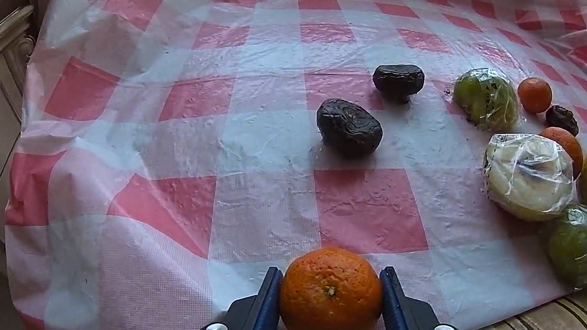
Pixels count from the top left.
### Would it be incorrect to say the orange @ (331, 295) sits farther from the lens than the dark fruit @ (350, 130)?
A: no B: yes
B: yes

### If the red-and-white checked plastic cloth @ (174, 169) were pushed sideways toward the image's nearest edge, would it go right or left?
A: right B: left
B: left

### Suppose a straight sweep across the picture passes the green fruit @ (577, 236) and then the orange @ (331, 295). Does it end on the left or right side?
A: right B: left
B: left

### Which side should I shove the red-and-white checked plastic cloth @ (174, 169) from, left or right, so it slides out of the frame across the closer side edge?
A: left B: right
B: right

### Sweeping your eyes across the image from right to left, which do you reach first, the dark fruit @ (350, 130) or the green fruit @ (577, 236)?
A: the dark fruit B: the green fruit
B: the green fruit

